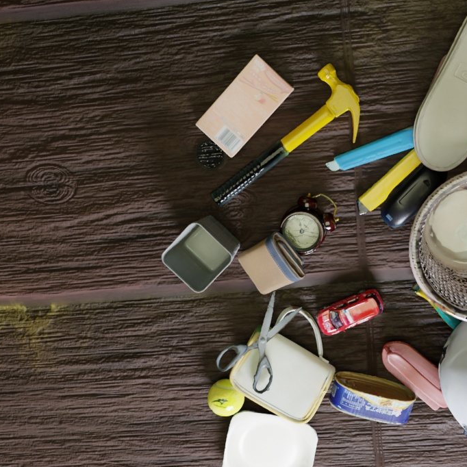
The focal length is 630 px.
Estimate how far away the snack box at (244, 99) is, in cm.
105.1
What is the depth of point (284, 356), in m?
1.083
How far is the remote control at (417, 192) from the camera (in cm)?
105.6
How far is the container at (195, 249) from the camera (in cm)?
105.5
